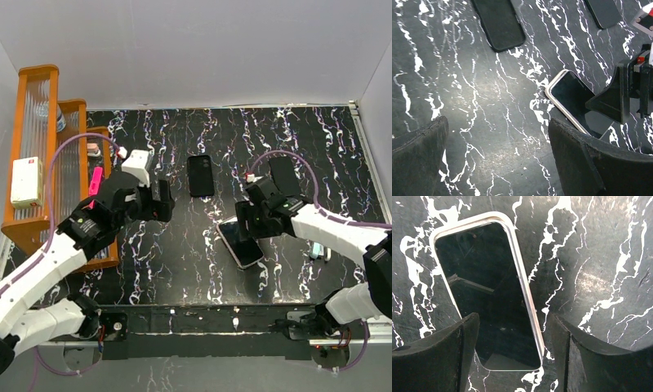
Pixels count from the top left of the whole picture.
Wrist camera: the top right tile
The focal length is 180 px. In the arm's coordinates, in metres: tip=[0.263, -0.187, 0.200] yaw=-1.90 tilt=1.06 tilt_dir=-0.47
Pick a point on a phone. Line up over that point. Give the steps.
Phone: at (571, 96)
Where the gripper would land: (475, 126)
Offset right in the picture ≈ 0.194 m
Offset up in the picture ≈ 0.061 m
Picture right, in the arm's axes = (cos(yaw), sin(yaw)) = (cos(-1.90), sin(-1.90)) = (-0.323, -0.946)
Picture up, in the arm's axes = (-sin(yaw), cos(yaw)) = (0.946, -0.323)
Move = offset right · picture right + offset up · picture up = 0.194 · (-0.323, -0.946) + 0.061 · (0.946, -0.323) = (-0.005, -0.203) m
Target = tip + move = (0.263, -0.187) + (-0.005, -0.203) = (0.258, -0.390) m
Distance to move = √((-0.005)² + (-0.203)²) = 0.203 m
Lined up already (within 0.02 m)? 0.203 ≥ 0.02, so no
